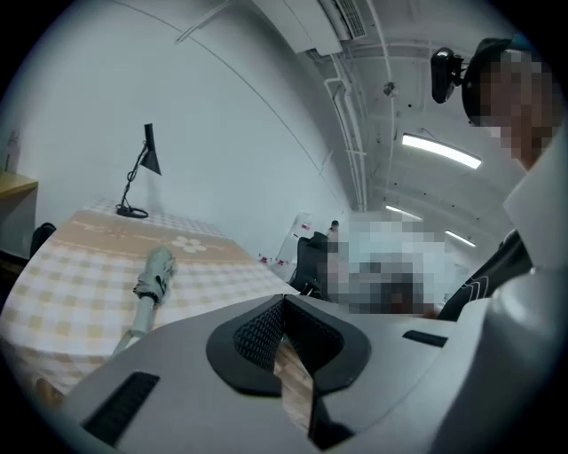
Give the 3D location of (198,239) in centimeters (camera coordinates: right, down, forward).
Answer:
(-51.2, 7.7, 72.6)

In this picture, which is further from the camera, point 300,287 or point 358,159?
point 358,159

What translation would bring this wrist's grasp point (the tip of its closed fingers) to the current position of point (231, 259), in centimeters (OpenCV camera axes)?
(-29.5, 12.5, 58.7)

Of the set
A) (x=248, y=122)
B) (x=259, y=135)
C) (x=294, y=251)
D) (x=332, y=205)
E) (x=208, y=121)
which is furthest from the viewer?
(x=332, y=205)

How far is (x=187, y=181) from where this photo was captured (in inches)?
37.13

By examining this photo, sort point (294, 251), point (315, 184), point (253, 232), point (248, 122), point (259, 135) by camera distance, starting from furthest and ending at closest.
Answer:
point (315, 184) → point (294, 251) → point (253, 232) → point (259, 135) → point (248, 122)

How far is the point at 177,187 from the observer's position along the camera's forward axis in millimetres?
901

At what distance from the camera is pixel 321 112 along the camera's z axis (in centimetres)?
179.8

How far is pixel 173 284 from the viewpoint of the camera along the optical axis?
33.1 cm

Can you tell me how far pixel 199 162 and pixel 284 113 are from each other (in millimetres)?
1185

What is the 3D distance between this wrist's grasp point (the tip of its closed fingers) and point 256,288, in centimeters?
50.0

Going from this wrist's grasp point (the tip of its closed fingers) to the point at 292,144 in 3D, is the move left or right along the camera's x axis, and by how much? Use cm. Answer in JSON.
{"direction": "right", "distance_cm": 11.3}

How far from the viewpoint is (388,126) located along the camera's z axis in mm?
1910

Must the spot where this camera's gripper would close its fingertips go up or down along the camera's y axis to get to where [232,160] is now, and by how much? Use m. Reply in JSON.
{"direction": "up", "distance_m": 0.696}

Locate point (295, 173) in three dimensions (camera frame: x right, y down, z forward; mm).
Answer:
(185, -797, 1895)

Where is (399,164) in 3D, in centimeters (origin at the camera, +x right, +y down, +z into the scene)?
(307.2, -165.9, 268.6)

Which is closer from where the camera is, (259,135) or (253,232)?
(259,135)

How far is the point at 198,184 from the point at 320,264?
1.439 meters

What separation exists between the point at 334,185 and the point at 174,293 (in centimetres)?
327.7

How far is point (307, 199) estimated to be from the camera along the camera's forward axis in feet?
7.736

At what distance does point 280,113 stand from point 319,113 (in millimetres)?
915

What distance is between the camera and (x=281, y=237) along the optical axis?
2.156 m

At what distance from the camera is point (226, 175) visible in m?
1.182

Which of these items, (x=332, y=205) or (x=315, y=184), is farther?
(x=332, y=205)

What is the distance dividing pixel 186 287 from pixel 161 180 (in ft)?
3.090

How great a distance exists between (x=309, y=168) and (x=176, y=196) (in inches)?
74.82

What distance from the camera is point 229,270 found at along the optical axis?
0.580m
